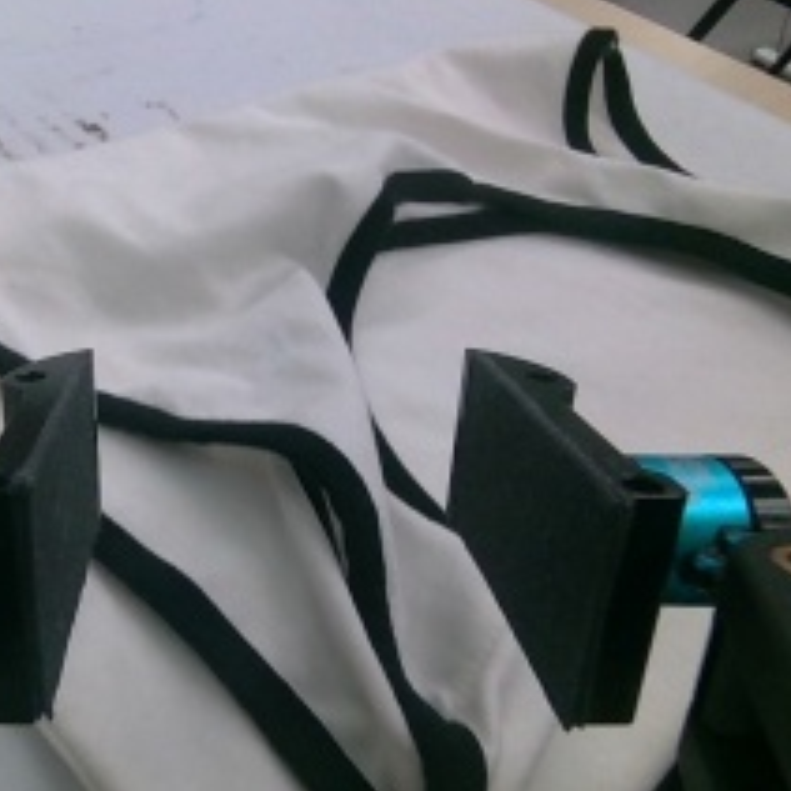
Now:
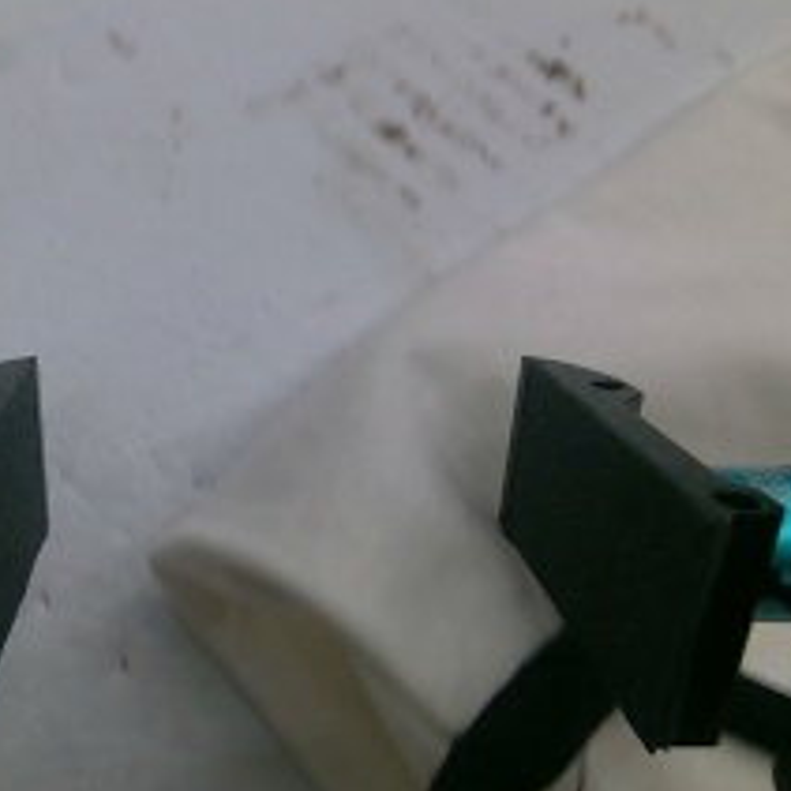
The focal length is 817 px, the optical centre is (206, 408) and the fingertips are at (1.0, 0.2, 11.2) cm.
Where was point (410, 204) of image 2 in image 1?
out of view
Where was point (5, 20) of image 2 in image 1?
out of view
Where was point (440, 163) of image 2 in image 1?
out of view
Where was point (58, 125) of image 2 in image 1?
out of view
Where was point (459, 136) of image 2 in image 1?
[14, 158]
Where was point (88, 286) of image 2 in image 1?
out of view
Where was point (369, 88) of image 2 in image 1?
out of view
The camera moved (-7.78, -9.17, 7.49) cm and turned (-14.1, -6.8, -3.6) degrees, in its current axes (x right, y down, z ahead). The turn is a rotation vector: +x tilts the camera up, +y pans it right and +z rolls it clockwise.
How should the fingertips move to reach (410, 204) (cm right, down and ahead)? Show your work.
Same point in image 1: out of view, so can't triangulate
Depth by eye ≈ 15.8 cm
Right of the camera = (x − centre x) × depth ÷ focal length = (410 − 206) × 15.8 ÷ 817 = 3.9 cm
Down from the camera = (y − centre y) × depth ÷ focal length = (204 − 408) × 15.8 ÷ 817 = -3.9 cm
Offset = (right, down, depth) − fingertips = (3.9, -3.9, 15.8) − (1.0, 0.2, 11.2) = (2.9, -4.1, 4.6) cm
Is that point where the fingertips would close? no
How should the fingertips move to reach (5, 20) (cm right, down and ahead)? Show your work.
Same point in image 1: out of view, so can't triangulate
Depth by eye ≈ 17.3 cm
Right of the camera = (x − centre x) × depth ÷ focal length = (5 − 206) × 17.3 ÷ 817 = -4.3 cm
Down from the camera = (y − centre y) × depth ÷ focal length = (20 − 408) × 17.3 ÷ 817 = -8.2 cm
Offset = (right, down, depth) − fingertips = (-4.3, -8.2, 17.3) − (1.0, 0.2, 11.2) = (-5.3, -8.4, 6.1) cm
Is that point where the fingertips would close? no
